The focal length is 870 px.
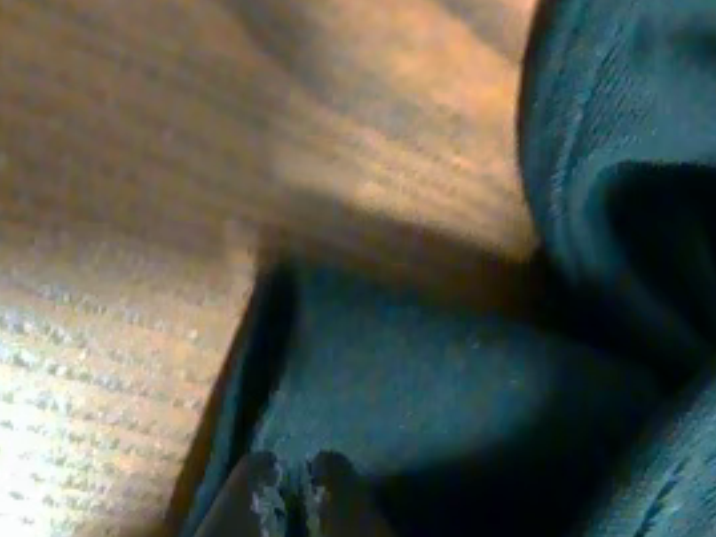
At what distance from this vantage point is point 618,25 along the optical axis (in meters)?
0.128

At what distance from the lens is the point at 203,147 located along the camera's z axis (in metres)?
0.108

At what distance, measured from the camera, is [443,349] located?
127mm

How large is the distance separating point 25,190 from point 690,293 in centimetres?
10.5

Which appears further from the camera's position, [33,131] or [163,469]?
[163,469]

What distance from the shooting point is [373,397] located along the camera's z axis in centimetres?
12.5

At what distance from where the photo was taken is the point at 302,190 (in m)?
0.118

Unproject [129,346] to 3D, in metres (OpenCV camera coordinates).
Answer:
(-0.030, 0.010, 0.114)

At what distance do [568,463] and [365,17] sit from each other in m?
0.075

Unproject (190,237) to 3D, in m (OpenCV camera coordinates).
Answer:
(-0.022, -0.004, 0.112)

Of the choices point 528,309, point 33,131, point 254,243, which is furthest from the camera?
point 528,309

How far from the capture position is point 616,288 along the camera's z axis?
0.144 metres

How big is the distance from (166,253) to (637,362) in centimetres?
7.9

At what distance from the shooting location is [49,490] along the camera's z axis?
0.116 metres

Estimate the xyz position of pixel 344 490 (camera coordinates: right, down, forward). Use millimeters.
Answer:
(-1, 21, 83)

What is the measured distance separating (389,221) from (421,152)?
0.011 m

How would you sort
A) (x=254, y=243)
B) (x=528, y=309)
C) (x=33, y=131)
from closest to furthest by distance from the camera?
1. (x=33, y=131)
2. (x=254, y=243)
3. (x=528, y=309)

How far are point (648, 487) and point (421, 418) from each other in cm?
3.1

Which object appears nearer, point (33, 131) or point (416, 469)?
point (33, 131)

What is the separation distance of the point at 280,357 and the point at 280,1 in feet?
0.161

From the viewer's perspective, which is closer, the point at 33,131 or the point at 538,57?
the point at 33,131

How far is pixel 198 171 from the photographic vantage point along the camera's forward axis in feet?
0.359

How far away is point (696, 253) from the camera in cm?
14.7
